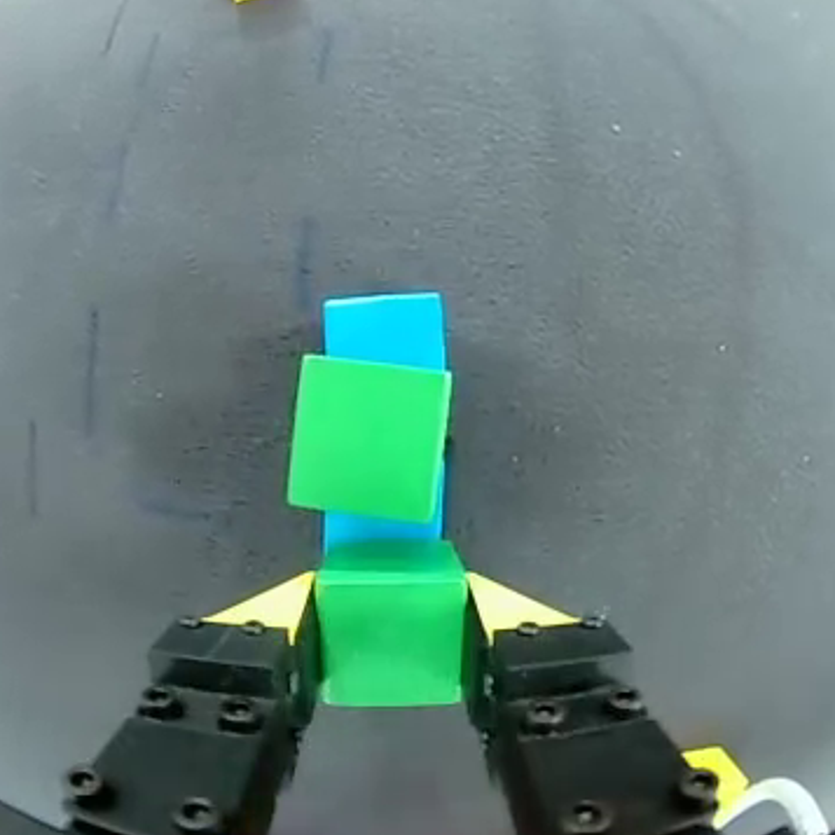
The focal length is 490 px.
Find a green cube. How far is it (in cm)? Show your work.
Position in the image: (370, 419)
Edge pixels: (359, 513), (378, 364)
Span in pixels = √((378 - 359)² + (513 - 364)²) = 150 px
Actual span ≈ 3.0 cm
Distance = focal length × actual span / span in pixels = 490 × 3.0 / 150 = 9.8 cm
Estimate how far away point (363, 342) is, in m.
0.126
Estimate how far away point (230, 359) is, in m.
0.158
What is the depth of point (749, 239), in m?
0.148
